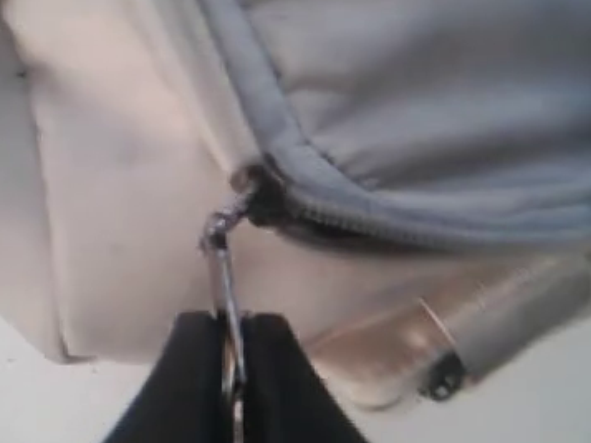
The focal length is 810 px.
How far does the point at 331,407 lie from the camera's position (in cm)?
9.3

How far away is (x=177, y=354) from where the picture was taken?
102mm

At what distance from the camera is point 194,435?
8.5 cm

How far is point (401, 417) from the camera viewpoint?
357 mm

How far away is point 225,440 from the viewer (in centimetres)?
10.6
